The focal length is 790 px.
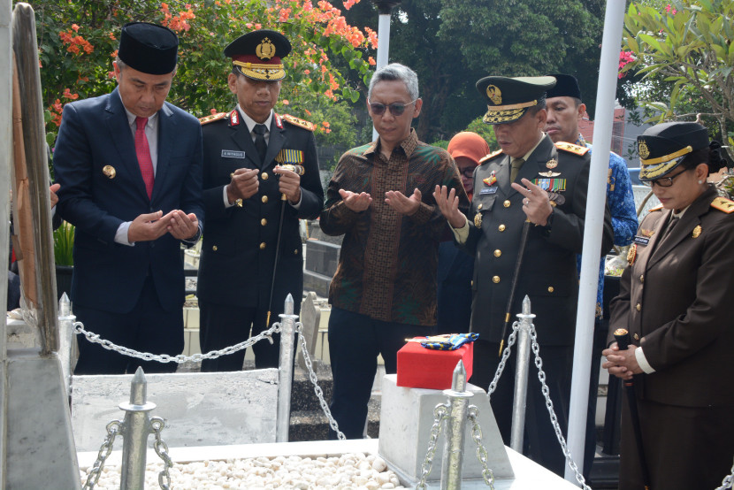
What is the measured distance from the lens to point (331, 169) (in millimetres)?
26969

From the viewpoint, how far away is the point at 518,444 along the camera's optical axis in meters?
4.16

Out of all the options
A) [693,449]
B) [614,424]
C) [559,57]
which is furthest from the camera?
[559,57]

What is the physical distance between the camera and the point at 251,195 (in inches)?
171

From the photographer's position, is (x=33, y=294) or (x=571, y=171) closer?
(x=33, y=294)

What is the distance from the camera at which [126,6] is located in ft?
22.7

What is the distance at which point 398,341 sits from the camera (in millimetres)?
4387

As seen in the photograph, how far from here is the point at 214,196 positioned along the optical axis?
4352 mm

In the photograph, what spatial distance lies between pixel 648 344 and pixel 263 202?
2.19 metres

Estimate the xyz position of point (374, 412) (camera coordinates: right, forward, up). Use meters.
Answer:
(0.06, 5.99, -1.27)

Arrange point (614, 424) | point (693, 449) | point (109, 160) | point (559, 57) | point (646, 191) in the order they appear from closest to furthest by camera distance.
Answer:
point (693, 449)
point (109, 160)
point (614, 424)
point (646, 191)
point (559, 57)

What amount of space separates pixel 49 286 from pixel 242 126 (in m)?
2.56

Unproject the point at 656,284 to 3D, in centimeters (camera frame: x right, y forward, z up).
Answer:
(131, 359, -18)

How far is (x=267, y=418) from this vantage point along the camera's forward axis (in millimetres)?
3949

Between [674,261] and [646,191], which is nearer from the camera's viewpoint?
[674,261]

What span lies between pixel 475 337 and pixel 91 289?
76.6 inches

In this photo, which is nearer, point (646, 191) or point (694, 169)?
point (694, 169)

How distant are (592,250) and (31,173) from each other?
278 centimetres

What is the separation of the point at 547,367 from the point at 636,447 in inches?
27.9

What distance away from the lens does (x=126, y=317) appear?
4.06 m

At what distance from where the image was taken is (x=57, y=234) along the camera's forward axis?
664 cm

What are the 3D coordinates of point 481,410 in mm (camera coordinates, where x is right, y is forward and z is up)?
(485, 3359, -702)

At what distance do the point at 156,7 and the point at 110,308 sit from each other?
154 inches
